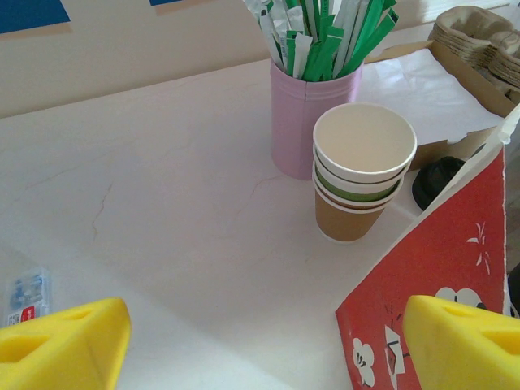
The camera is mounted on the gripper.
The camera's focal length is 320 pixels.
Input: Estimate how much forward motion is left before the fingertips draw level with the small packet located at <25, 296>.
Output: Approx. 19.2 centimetres.
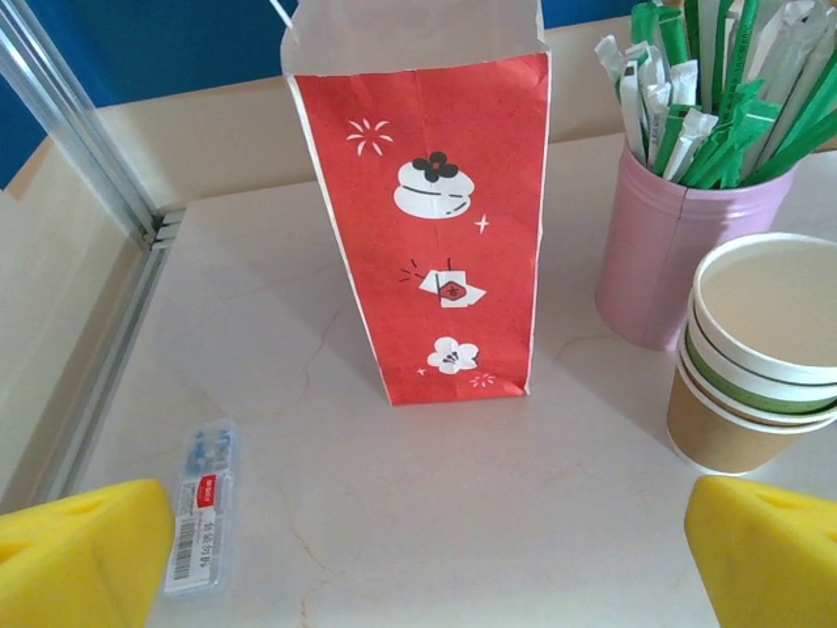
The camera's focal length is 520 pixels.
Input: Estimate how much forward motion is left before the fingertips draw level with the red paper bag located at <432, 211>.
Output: Approx. 19.5 centimetres.
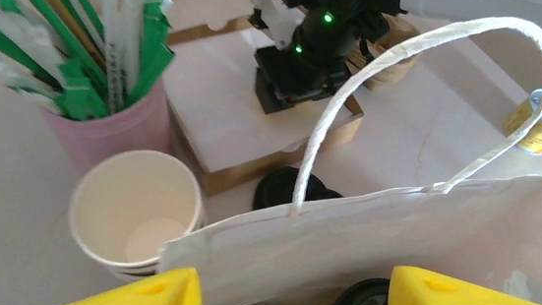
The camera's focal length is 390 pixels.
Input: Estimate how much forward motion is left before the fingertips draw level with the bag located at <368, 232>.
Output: Approx. 12.1 centimetres.
